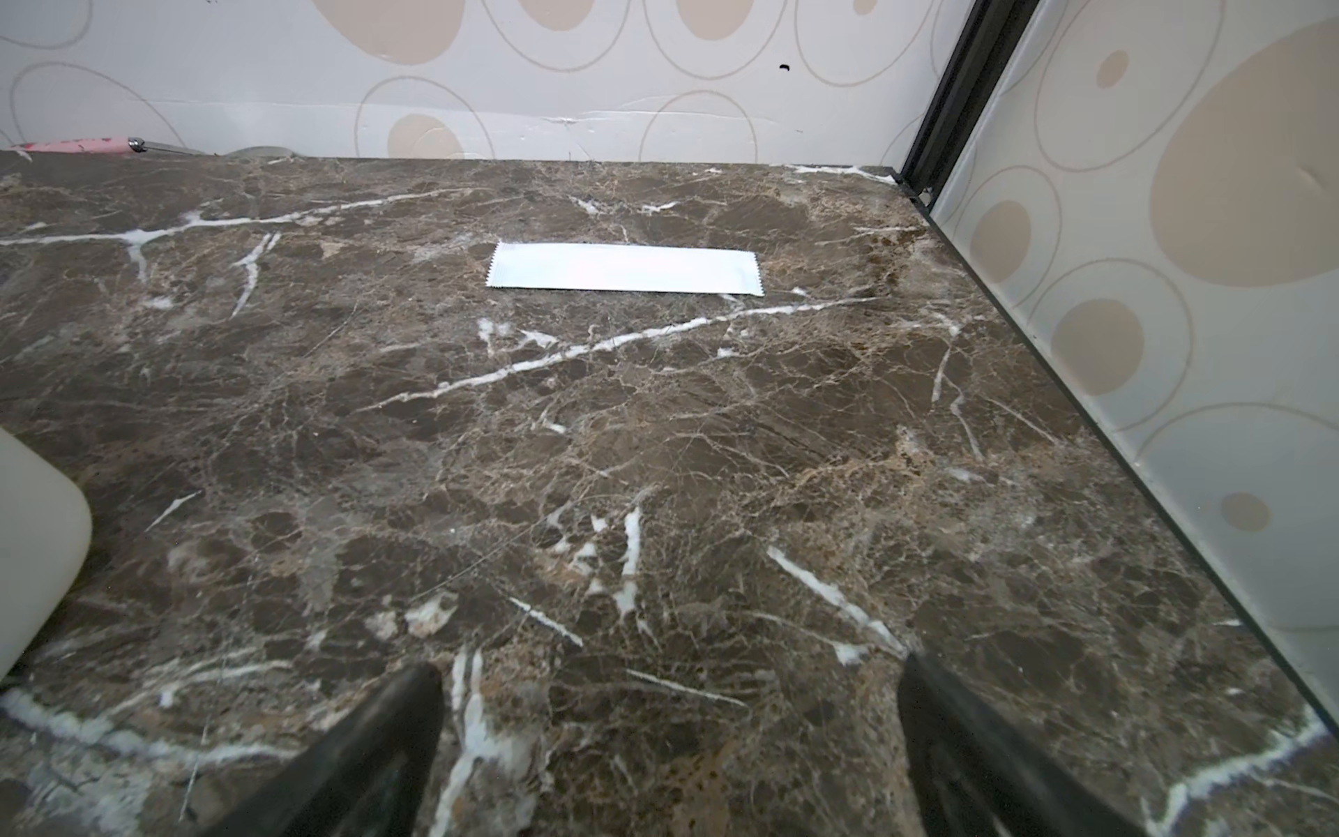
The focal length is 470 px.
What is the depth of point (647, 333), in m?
0.251
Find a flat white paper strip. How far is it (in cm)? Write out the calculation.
Position in the image: (625, 266)
Opposite edges: (490, 263), (759, 272)
Size in the image = √((759 - 490)² + (272 - 263)²) = 269 px
Actual size ≈ 16.0 cm
Depth = focal length · actual size / size in the image = 470 · 16.0 / 269 = 28.0 cm
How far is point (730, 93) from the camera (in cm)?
37.8
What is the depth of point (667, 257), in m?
0.289
